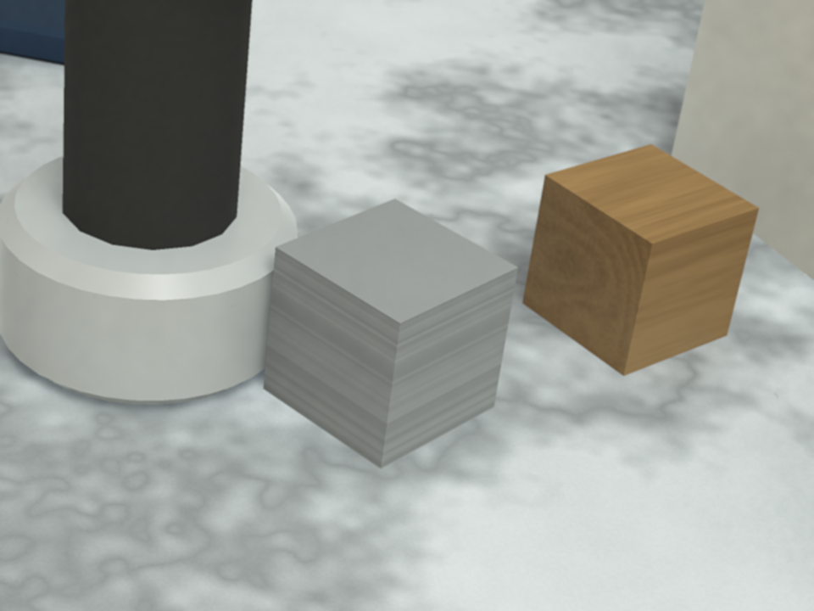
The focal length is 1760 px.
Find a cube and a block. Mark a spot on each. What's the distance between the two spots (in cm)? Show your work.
Cube: pixel (638, 256), depth ~ 42.1 cm
Block: pixel (387, 329), depth ~ 37.6 cm
Gap in the image plane ~ 6.2 cm
Depth gap = 42.1 - 37.6 = 4.5 cm
Total distance = sqrt(gap in the image plane**2 + depth gap**2) = sqrt(6.2**2 + 4.5**2) = 7.7 cm
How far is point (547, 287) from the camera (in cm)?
45.0
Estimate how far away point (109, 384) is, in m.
0.40
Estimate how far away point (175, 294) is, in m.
0.39
